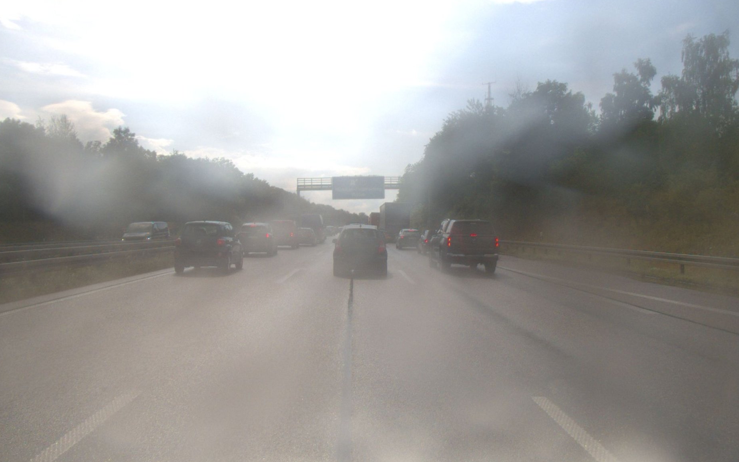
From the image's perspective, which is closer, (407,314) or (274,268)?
(407,314)

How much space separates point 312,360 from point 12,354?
3529 mm

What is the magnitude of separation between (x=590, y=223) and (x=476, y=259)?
85.0 ft

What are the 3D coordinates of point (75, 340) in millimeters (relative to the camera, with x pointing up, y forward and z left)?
(-1373, 8538, 3866)

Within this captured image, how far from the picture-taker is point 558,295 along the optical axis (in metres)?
15.1

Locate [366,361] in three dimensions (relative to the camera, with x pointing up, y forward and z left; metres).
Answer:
(-1.40, 7.29, 0.03)

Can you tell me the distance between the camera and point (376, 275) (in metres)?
20.3

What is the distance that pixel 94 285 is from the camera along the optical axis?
16.6m

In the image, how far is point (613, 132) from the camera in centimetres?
6193

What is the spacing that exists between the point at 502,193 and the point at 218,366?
54210 millimetres

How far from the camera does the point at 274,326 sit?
10.1 meters

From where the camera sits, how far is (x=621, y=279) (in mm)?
19656

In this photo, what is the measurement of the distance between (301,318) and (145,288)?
266 inches

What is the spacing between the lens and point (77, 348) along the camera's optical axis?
808 cm

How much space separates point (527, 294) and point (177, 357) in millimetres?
9575

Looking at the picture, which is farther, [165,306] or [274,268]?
[274,268]

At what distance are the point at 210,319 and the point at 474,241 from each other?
1237 cm

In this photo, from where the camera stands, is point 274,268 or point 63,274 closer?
point 63,274

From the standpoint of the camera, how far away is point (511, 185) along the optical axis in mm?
55848

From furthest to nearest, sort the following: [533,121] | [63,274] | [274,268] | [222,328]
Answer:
[533,121] → [274,268] → [63,274] → [222,328]

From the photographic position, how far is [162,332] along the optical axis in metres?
9.45

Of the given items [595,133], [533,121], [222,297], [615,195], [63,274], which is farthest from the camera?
[595,133]

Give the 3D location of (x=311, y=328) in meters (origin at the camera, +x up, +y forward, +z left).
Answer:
(-1.38, 9.66, 0.87)
